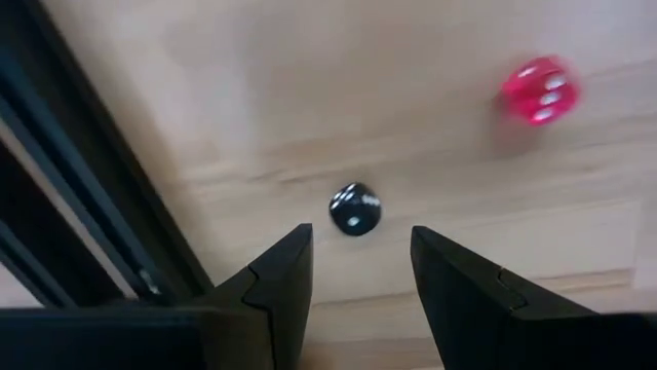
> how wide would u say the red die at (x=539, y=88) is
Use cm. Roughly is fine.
approximately 2 cm
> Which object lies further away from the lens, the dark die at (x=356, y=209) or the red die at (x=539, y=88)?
the dark die
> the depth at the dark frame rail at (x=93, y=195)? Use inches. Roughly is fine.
approximately 5 in
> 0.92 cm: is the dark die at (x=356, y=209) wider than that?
yes
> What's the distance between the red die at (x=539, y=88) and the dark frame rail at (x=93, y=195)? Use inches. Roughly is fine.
approximately 6 in
